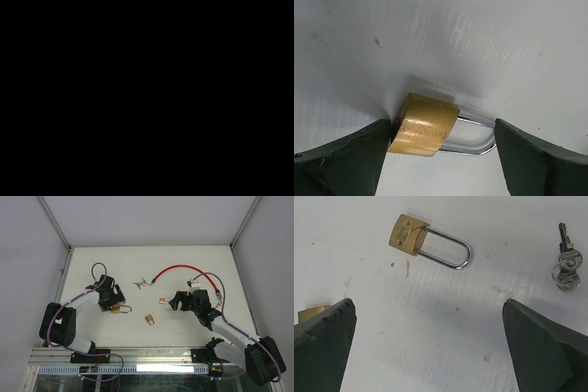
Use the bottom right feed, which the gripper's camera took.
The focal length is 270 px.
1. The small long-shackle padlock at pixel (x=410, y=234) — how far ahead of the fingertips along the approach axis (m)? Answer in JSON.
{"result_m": 0.088}
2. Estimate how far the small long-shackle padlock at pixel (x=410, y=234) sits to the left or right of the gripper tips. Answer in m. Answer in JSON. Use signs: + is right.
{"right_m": -0.017}
